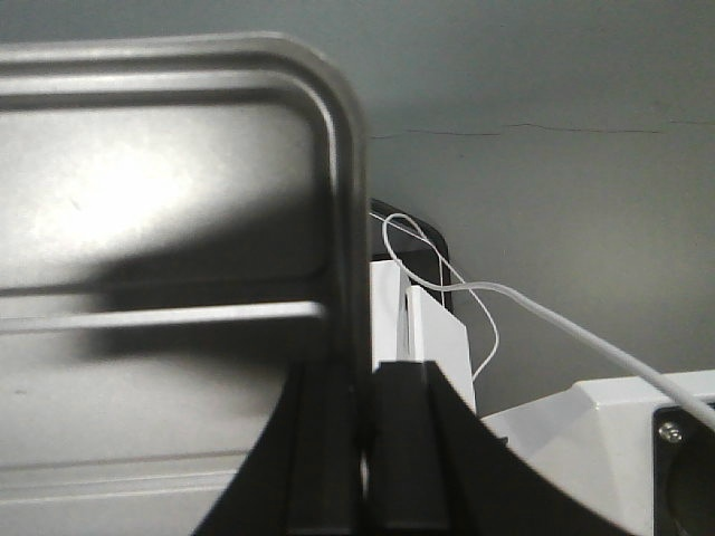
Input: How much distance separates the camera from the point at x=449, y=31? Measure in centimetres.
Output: 93.0 cm
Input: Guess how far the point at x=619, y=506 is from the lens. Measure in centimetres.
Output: 30.4 cm
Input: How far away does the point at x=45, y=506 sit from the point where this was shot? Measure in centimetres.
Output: 16.0 cm
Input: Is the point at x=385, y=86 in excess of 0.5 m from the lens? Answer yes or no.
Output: yes
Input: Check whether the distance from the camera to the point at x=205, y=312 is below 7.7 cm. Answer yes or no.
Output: no
